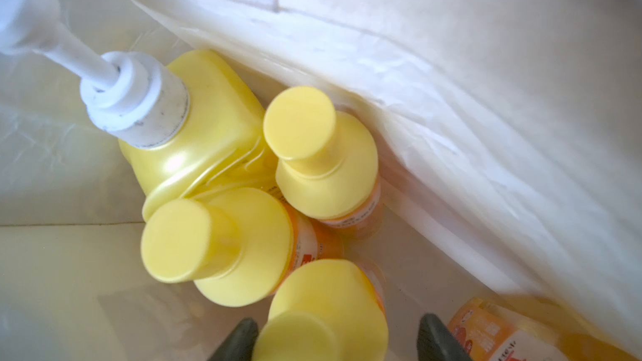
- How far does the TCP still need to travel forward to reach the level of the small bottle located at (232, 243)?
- 2.5 cm.
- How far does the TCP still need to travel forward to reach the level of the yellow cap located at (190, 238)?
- 1.5 cm.
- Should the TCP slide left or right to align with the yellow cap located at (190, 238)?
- Left.
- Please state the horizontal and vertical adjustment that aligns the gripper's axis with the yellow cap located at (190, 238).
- Left by 5.3 cm and up by 2.4 cm.
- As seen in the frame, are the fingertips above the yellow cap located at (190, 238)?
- No.
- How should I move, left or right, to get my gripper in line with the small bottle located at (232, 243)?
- Left.
